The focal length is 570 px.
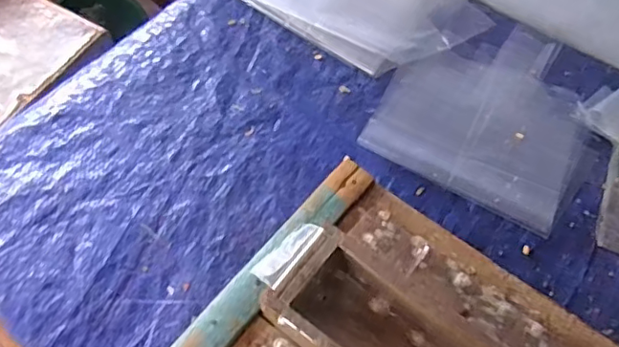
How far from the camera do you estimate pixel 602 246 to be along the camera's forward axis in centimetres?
58.7

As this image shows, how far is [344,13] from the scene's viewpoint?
757 millimetres

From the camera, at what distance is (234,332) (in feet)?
1.556

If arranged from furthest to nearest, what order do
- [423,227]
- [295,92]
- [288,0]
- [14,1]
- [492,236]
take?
[14,1]
[288,0]
[295,92]
[492,236]
[423,227]

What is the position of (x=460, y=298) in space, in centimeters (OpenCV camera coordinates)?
(13.0, 10.8, 49.4)

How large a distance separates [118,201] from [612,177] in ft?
1.778

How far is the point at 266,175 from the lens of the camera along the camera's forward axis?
63.6 centimetres

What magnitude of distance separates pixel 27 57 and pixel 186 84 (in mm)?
358

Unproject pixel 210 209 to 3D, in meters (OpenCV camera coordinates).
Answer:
(-0.105, 0.038, 0.614)

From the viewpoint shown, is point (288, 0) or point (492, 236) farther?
point (288, 0)

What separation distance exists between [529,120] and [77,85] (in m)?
0.547

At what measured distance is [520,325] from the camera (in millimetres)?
479

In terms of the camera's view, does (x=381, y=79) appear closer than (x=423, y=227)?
No

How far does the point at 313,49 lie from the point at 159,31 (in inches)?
7.91

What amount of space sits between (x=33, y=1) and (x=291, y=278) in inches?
29.91

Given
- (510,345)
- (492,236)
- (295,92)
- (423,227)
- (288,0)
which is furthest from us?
(288,0)

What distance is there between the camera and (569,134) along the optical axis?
66.0cm

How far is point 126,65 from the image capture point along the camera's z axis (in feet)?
2.338

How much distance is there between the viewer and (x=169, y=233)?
23.48 inches

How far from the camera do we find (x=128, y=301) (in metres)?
0.561

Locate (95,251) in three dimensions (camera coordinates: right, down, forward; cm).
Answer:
(-21.5, 7.9, 58.5)

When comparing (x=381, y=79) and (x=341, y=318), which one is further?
(x=381, y=79)

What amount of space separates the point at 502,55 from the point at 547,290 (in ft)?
1.017
